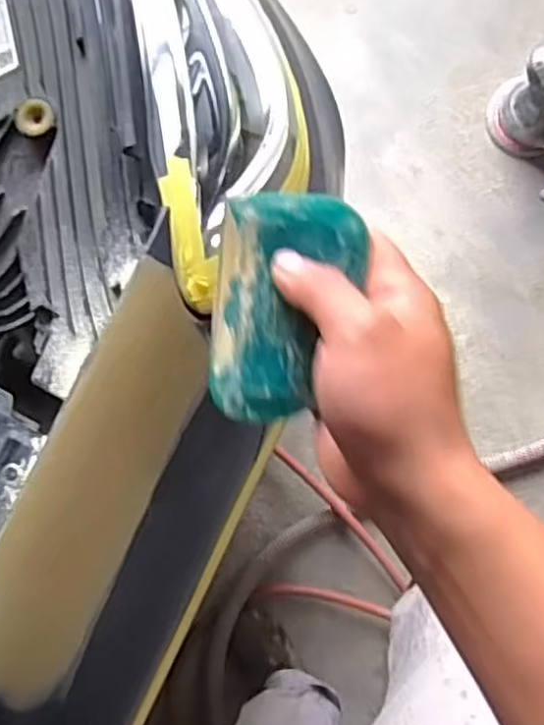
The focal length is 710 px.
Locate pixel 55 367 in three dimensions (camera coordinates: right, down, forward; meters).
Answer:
(-0.136, 0.004, 0.428)

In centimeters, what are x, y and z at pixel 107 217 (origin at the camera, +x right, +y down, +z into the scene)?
(-10.2, -8.9, 42.8)

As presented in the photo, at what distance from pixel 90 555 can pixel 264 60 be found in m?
0.421

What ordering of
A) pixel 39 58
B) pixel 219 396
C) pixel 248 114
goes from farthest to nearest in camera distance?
pixel 248 114, pixel 39 58, pixel 219 396

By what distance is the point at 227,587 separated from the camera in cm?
122.1

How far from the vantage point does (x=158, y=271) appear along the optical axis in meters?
0.401

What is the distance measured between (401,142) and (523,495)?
25.40 inches

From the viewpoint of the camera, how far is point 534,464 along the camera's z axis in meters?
1.232

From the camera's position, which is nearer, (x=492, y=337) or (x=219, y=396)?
(x=219, y=396)

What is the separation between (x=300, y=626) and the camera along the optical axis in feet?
4.001

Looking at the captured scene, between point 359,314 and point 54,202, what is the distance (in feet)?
0.829

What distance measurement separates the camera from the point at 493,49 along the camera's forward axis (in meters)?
1.297

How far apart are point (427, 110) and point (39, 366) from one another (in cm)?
104.2

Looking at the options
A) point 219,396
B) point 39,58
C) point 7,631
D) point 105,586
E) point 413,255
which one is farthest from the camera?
point 413,255

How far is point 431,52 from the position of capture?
1297mm

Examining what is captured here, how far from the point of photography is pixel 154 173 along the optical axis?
41.5 cm

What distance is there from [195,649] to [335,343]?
105.9cm

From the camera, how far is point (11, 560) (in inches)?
13.92

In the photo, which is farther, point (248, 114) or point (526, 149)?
point (526, 149)

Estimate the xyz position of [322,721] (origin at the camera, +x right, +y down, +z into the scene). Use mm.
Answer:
(71, 527, 1030)

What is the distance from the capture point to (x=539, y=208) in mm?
1268

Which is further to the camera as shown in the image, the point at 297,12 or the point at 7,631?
the point at 297,12

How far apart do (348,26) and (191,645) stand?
3.698 feet
